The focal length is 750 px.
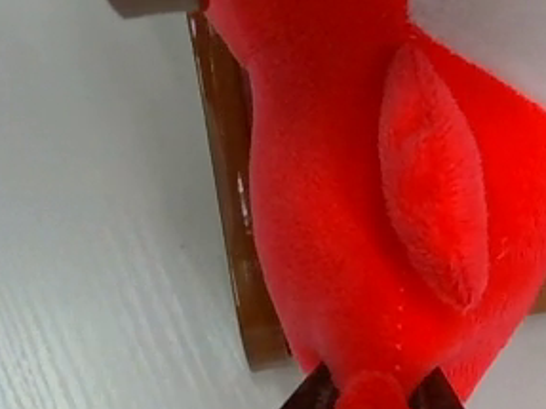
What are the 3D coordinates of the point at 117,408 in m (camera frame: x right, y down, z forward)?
(-0.046, 0.061, 0.228)

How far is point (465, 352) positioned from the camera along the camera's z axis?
12.1 centimetres

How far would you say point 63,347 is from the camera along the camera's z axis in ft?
0.763

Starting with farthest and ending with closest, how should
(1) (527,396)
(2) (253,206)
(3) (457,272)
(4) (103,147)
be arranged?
(4) (103,147), (1) (527,396), (2) (253,206), (3) (457,272)

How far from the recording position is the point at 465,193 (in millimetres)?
112

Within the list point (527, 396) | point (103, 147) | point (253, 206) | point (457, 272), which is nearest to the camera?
point (457, 272)

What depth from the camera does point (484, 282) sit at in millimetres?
115

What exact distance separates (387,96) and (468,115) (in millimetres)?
15

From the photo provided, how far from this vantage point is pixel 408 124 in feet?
0.371

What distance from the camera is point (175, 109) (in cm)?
24.8

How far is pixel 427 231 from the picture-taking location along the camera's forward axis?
0.111m

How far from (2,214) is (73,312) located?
0.121 ft

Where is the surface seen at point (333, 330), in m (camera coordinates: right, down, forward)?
(0.010, 0.020, 0.118)

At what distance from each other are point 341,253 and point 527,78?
4.4 centimetres

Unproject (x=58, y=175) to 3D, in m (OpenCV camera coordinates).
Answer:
(-0.064, -0.008, 0.245)

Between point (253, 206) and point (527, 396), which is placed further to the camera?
point (527, 396)

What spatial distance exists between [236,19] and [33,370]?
0.478ft

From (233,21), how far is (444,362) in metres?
0.066

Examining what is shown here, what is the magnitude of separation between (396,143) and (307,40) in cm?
2.3

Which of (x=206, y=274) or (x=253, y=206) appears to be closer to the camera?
(x=253, y=206)

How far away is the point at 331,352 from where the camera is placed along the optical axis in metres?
0.119

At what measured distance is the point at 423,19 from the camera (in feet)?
0.392

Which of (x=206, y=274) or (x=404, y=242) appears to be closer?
(x=404, y=242)
